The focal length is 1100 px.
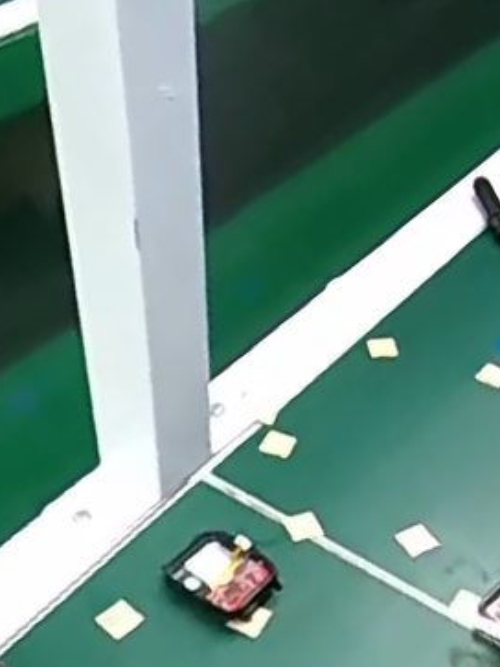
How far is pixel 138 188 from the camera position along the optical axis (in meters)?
0.42

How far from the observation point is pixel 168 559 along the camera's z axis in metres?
0.49

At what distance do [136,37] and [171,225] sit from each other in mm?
81

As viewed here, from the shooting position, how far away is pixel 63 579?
1.627 feet

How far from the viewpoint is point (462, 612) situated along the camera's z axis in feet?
1.55

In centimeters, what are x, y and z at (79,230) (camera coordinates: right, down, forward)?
(-6.8, -4.0, 45.8)

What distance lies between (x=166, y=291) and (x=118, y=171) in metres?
0.06

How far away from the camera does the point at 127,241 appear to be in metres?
0.44

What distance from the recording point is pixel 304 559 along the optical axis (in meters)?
0.50

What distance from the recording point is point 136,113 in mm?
408

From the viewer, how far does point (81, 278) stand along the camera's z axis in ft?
1.55

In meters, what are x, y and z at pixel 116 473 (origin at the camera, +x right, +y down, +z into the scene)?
(-0.063, 0.066, 0.522)

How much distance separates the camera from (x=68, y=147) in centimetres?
43.4

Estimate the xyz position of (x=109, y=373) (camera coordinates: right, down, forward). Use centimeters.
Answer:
(-6.2, 1.9, 49.6)
